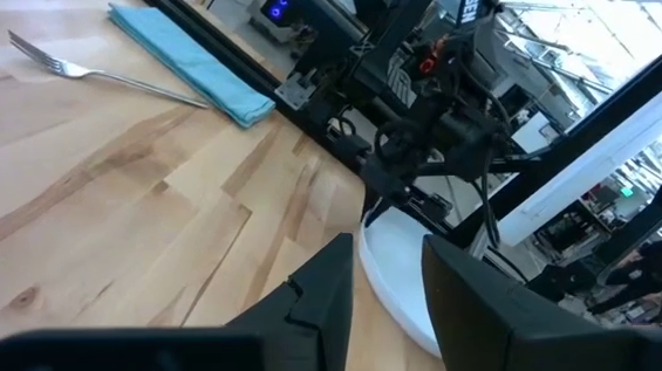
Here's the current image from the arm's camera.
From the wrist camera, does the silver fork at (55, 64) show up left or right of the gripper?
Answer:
Left.
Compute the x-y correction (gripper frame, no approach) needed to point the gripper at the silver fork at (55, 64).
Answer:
Left 291 mm; up 42 mm.
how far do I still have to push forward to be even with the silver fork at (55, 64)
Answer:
Approximately 271 mm.
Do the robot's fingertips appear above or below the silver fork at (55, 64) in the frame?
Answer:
Below.
